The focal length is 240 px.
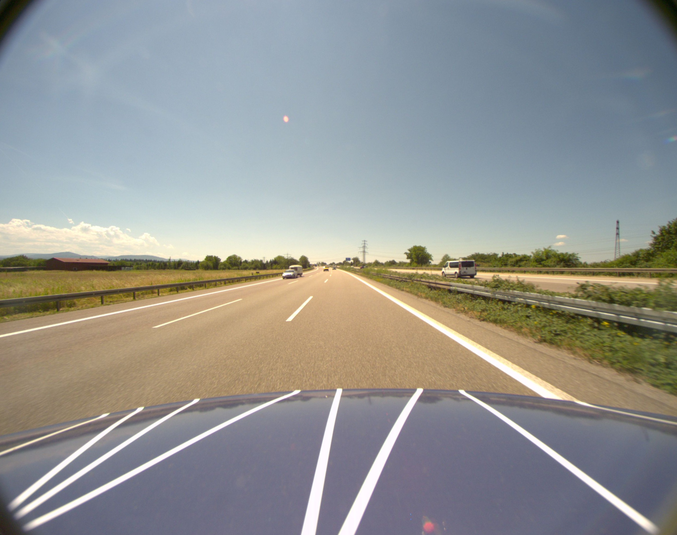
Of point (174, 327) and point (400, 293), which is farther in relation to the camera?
point (400, 293)

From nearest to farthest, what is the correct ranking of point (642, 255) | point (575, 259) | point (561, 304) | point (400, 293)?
point (561, 304), point (400, 293), point (642, 255), point (575, 259)

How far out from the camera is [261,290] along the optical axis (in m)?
19.2

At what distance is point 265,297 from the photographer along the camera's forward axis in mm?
14119

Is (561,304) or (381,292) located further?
(381,292)

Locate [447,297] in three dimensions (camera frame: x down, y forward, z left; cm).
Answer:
(124, 1067, -483)

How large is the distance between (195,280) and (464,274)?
89.8 ft

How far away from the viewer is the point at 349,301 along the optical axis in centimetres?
1116

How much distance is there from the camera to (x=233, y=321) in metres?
7.82

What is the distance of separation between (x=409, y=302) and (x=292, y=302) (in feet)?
18.1

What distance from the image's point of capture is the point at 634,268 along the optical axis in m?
20.7

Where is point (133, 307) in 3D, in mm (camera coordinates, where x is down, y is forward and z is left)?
(1891, 12022, 10422)

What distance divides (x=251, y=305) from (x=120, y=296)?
1207 cm

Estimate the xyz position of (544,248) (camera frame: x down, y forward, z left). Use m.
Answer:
(-2.84, 30.87, -26.58)

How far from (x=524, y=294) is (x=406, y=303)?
14.3 ft

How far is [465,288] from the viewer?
9.22m

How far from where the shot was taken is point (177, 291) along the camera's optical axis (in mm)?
18891

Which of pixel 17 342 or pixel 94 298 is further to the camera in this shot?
pixel 94 298

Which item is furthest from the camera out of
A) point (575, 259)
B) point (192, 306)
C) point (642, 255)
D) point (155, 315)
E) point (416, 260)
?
point (416, 260)

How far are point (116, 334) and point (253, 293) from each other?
9.80 meters

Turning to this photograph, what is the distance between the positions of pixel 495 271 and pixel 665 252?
39.9 ft

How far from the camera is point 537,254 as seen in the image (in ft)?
103

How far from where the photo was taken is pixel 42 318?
961 cm
